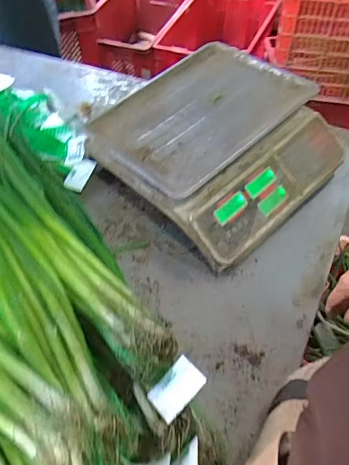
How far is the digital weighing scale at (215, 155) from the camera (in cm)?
72.5
